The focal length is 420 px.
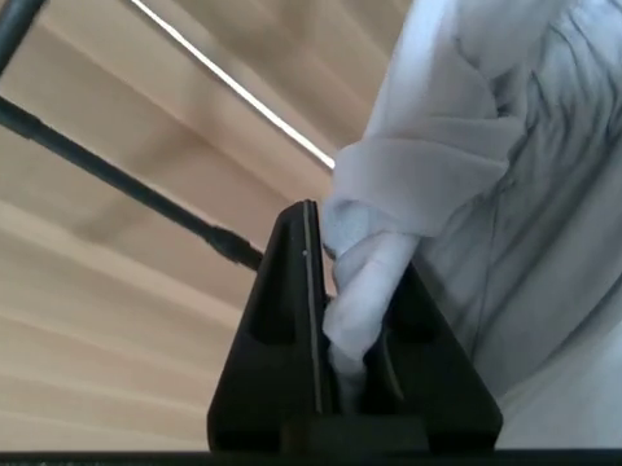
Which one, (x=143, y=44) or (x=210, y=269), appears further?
(x=210, y=269)

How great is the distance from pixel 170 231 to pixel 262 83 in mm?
280

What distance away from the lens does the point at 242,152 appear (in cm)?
64.1

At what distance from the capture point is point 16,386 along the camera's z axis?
79.5cm

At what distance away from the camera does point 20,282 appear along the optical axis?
26.00 inches

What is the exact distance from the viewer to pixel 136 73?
52.7cm

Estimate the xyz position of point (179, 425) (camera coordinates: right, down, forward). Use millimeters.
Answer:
(-329, 481, 1041)

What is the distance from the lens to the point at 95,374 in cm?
83.8

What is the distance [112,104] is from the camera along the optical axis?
1.794 ft

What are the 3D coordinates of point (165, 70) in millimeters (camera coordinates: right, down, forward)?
(-187, -208, 533)

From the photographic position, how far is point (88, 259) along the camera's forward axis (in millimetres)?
672

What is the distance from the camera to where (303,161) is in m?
0.676

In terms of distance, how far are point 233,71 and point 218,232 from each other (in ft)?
0.768

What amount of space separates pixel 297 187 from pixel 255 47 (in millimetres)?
233

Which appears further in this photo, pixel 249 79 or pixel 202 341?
pixel 202 341

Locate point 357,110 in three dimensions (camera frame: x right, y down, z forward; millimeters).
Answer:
(69, -188, 652)

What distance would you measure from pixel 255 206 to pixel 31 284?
0.386 m

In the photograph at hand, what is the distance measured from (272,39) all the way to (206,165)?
0.206m

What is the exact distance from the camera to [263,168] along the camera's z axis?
0.669 m

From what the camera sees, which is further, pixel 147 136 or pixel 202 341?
pixel 202 341

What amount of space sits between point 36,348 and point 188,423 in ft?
1.462
